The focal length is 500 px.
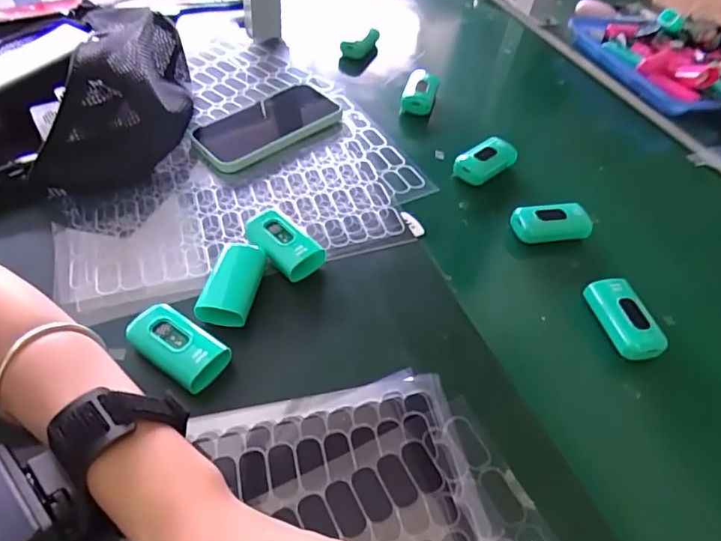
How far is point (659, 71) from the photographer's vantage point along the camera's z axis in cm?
62.7

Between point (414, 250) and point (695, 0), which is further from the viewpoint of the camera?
point (695, 0)

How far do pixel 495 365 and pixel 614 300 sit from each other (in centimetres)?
12.0

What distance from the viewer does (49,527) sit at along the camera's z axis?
224 millimetres

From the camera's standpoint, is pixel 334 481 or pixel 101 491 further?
pixel 334 481

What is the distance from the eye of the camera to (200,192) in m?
0.454

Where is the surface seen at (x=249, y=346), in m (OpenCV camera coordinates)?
(-0.080, 0.055, 0.360)

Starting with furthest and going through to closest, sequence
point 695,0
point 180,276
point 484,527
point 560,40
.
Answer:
point 695,0 → point 560,40 → point 180,276 → point 484,527

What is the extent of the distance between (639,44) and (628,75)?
0.087 meters

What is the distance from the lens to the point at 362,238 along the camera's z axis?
425 mm

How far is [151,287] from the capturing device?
383mm

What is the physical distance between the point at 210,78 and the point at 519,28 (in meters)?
0.474

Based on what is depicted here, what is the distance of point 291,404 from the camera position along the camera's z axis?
321 millimetres

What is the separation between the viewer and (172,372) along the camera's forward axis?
32.7cm

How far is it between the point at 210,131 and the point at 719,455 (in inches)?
22.49

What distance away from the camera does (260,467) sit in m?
0.291

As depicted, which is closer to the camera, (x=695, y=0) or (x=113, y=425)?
(x=113, y=425)

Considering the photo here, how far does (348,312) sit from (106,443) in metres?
0.188

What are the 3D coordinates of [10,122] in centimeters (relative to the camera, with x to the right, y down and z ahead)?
(-32.1, -13.6, 46.1)

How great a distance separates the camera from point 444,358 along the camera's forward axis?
354mm

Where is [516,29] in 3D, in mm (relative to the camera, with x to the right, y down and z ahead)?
(238, -369, 773)

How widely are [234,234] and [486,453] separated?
26.0 centimetres

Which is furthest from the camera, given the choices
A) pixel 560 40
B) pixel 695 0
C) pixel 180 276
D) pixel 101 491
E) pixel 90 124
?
pixel 695 0
